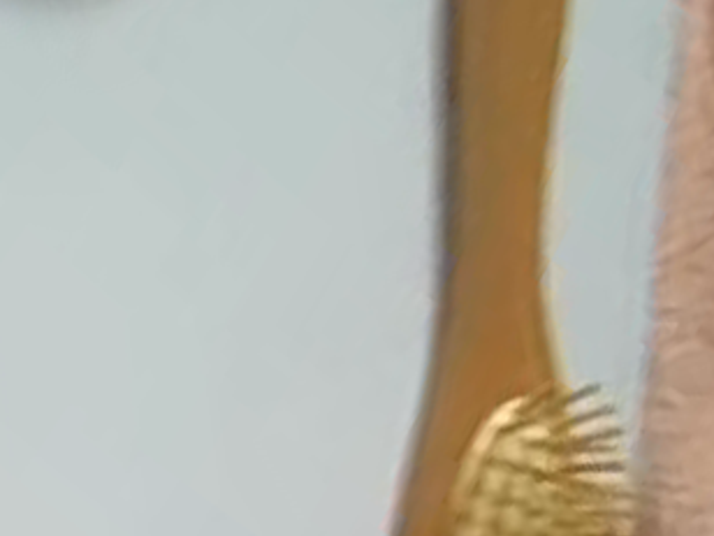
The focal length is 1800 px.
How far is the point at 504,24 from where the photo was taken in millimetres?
364

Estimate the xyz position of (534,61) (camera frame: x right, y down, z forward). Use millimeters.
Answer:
(36, -42, 365)

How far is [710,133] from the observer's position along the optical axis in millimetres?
547

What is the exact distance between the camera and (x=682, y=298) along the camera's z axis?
0.552 meters

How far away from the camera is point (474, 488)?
1.270 ft

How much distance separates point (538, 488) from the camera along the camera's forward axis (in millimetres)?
386

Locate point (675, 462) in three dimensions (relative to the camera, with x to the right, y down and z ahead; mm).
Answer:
(101, 62, 566)

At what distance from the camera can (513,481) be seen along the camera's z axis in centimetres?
38.5

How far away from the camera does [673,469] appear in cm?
56.7

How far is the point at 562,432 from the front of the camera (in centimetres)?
39.6

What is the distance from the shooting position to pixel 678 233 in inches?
21.79

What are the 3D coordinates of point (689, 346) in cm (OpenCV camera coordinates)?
(10.4, 2.4, 55.6)
